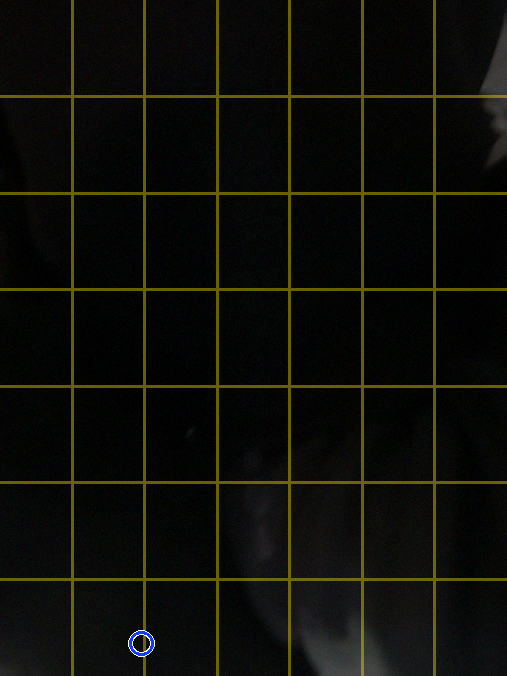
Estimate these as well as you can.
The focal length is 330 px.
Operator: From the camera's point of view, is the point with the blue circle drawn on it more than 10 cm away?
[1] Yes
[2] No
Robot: 2
